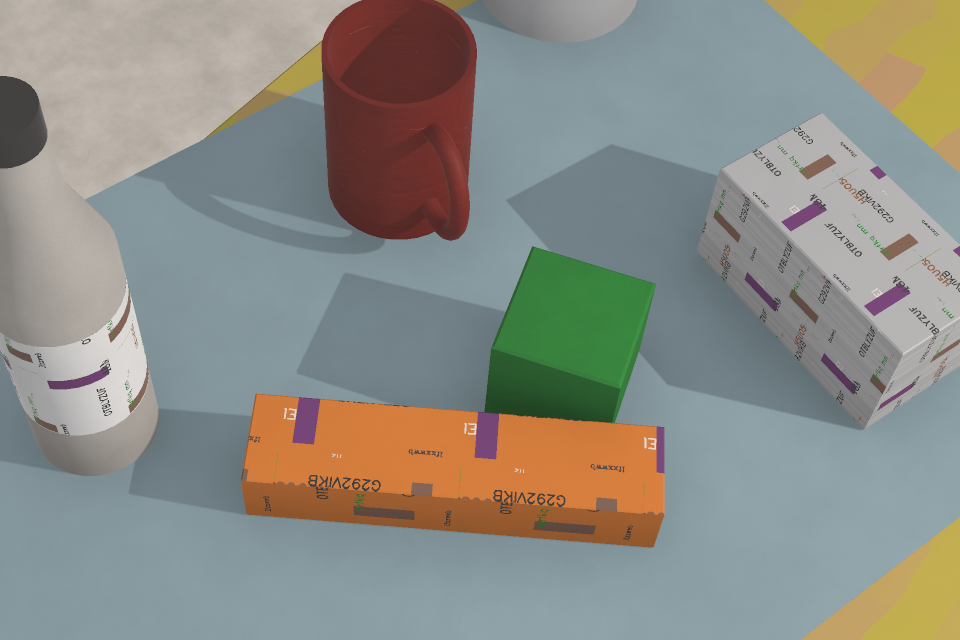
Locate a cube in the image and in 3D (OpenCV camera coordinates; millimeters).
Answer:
[567, 340], at (41, 10, 718)

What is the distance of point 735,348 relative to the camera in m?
0.795

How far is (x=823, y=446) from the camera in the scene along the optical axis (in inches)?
30.15

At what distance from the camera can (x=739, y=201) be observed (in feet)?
2.519

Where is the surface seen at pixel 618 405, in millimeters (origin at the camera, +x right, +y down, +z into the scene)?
(67, 41, 743)

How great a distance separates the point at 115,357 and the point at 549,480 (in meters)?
0.202

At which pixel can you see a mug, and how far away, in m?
(399,140), 0.754 m

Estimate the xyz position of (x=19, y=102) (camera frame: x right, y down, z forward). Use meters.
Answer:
(-0.168, -0.079, 0.562)

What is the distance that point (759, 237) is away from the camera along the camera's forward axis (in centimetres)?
76.8

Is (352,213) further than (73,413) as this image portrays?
Yes

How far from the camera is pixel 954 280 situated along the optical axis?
73.7cm

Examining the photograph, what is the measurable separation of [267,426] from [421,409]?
0.072m

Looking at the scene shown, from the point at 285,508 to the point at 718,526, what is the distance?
20.6 centimetres

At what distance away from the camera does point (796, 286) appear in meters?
0.761

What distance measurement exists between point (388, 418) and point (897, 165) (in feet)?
1.120

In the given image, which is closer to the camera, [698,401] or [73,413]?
[73,413]

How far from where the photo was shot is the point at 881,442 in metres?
0.769

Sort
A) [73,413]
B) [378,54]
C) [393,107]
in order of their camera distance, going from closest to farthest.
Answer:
[73,413], [393,107], [378,54]

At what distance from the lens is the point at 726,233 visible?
2.600 feet
